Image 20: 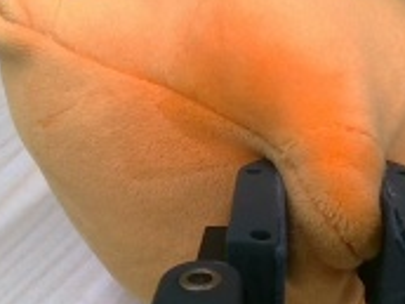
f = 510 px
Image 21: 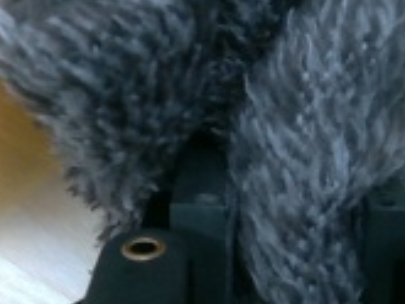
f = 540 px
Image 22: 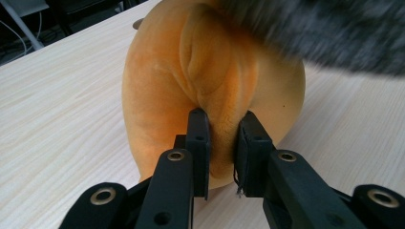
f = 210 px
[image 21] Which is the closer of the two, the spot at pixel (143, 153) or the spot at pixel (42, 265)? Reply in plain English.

The spot at pixel (143, 153) is nearer.

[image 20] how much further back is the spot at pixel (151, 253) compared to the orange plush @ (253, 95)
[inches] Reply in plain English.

by 0.9 in

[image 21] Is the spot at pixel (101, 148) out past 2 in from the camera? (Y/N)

Y.

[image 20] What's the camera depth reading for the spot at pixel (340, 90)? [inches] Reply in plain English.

Its depth is about 3.6 in.

